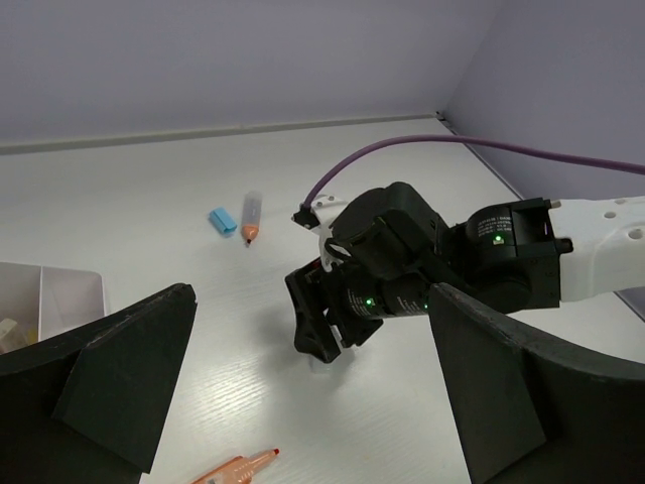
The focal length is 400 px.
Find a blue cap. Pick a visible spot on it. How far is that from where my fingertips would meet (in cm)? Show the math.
Where the fingertips would meet: at (309, 290), depth ≈ 14.9 cm
Blue cap: at (223, 221), depth ≈ 55.2 cm
Ahead = object depth - fingertip depth = 55.2 - 14.9 = 40.3 cm
Right of the fingertips ≈ -13.7 cm
Down from the fingertips ≈ -5.3 cm
Total distance = √(ahead² + right² + down²) = √(40.3² + (-13.7)² + (-5.3)²) = 42.9 cm
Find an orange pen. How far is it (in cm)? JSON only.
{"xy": [254, 463], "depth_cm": 37.7}
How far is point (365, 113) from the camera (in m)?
0.892
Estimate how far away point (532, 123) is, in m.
0.832
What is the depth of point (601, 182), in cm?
74.5
